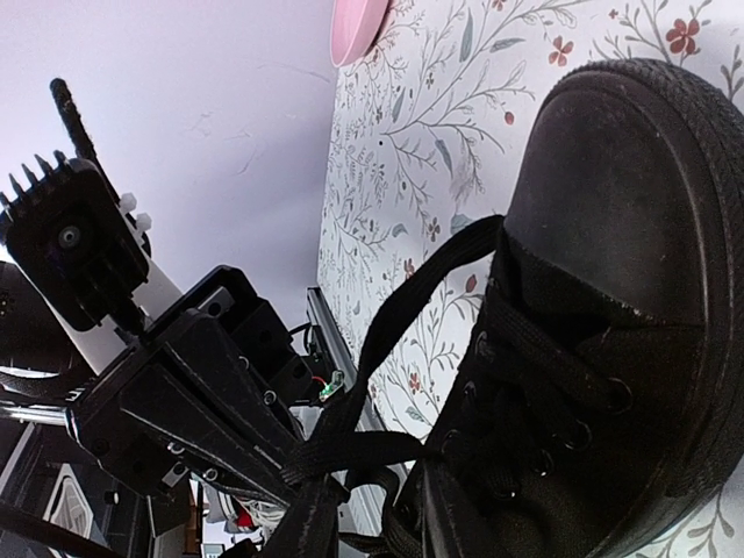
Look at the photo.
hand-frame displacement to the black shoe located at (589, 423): 4.7 centimetres right, 2.5 centimetres up and 0.7 centimetres back.
